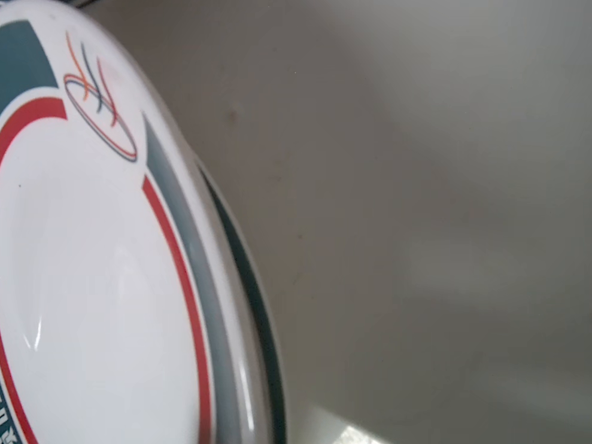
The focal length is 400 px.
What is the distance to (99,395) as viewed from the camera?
5.05 inches

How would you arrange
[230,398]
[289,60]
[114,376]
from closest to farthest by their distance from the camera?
[230,398] < [289,60] < [114,376]

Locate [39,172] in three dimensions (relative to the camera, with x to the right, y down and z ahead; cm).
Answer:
(-8.8, -1.6, 12.5)

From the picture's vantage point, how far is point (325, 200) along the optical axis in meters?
0.10

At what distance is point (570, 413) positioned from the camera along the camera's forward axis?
8.6 cm

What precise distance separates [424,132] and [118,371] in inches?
4.22

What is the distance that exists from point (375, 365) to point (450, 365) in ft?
0.05

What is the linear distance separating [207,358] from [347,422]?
40mm

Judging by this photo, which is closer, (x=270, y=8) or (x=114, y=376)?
(x=270, y=8)

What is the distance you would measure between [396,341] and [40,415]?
5.92 inches

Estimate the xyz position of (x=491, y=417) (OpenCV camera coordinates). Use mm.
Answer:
(39, 38, 91)

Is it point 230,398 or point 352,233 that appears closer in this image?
point 230,398

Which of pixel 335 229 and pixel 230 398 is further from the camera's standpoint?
pixel 335 229

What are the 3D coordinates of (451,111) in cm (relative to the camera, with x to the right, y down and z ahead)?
(2.8, -1.9, 8.4)

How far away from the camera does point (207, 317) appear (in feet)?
0.25

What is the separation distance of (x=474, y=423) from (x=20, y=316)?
6.39 inches

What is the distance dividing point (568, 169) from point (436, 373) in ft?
0.15

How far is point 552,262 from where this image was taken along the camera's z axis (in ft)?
0.27

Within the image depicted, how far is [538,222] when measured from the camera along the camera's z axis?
8.2 cm

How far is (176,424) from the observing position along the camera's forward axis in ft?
0.36

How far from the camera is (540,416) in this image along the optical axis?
88 millimetres

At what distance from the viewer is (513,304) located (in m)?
0.09

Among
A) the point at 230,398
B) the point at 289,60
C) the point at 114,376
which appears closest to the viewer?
the point at 230,398
